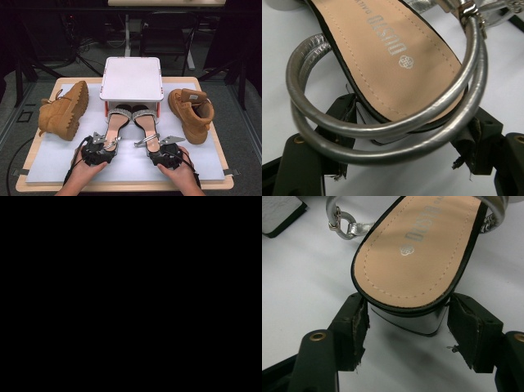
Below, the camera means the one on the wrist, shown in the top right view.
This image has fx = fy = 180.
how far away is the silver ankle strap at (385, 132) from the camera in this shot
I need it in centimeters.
About 5.6 centimeters.
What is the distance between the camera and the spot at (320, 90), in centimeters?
Close to 13.0 centimeters.
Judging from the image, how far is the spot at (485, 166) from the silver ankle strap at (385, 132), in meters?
The distance is about 0.048 meters.
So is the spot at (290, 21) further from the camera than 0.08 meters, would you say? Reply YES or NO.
YES
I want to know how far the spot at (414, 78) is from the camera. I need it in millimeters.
Roughly 79 millimeters from the viewpoint.
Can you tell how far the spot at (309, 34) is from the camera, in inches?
That's 5.8 inches.
